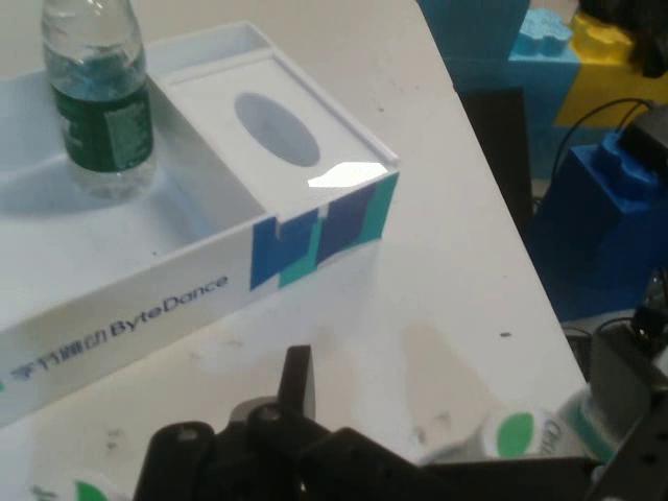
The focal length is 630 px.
Point (354, 249) vs the green cap near (518, 434): is the first one nearer the camera? Answer yes or no. No.
how far is point (288, 171) from point (410, 75) in real life
Report lengths in inches. 11.5 in.
Find the depth of point (227, 283). Report lengths in inches. 15.6 in.
Tell me if point (288, 171) is farther away than point (640, 275). Answer yes or no. No.
Which is closest to the camera between point (349, 229) and point (410, 75)? Point (349, 229).
How far is point (414, 54) from where the picture was taken in inches? 26.8 in.
Compute the norm of the vector from the green cap near (518, 434) to point (354, 249). Report lengths in inches. 11.9 in.
